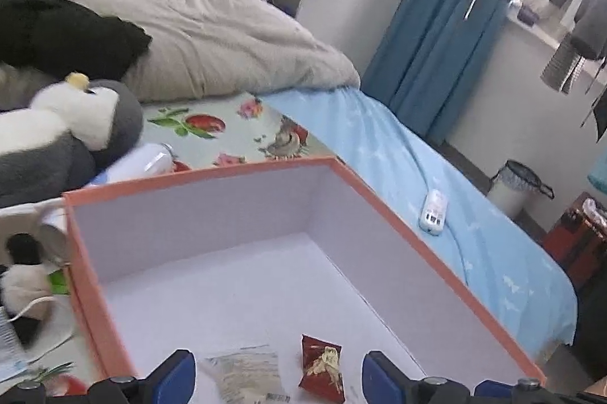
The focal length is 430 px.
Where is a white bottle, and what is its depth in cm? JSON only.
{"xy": [144, 160], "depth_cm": 48.4}
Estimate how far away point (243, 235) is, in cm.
49.1
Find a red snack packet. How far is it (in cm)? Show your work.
Location: (322, 371)
Edge pixels: (301, 370), (341, 372)
Size in pixels = sqrt((341 - 301)**2 + (372 - 370)**2) = 40 px
Physical size ~ 3.7 cm
Depth = focal length * physical size / size in pixels = 430 * 3.7 / 40 = 39.8 cm
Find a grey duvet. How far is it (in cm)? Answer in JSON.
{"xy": [213, 34], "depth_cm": 80.0}
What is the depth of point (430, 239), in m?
0.64
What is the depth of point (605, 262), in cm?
133.5
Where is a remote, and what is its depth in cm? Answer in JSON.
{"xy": [435, 202], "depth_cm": 71.1}
